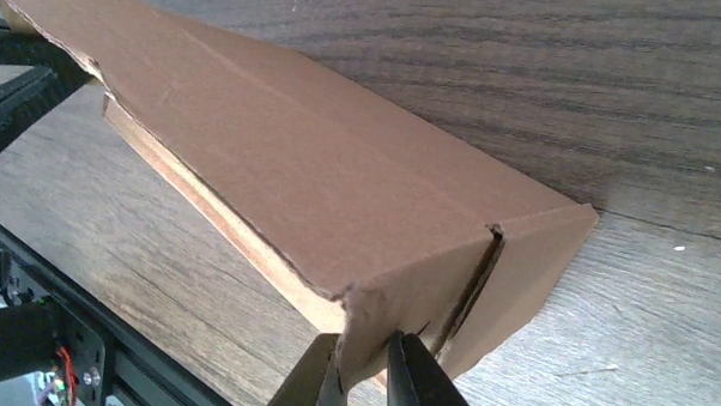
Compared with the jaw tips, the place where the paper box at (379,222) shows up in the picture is higher.
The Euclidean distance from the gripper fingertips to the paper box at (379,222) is 0.028 metres.
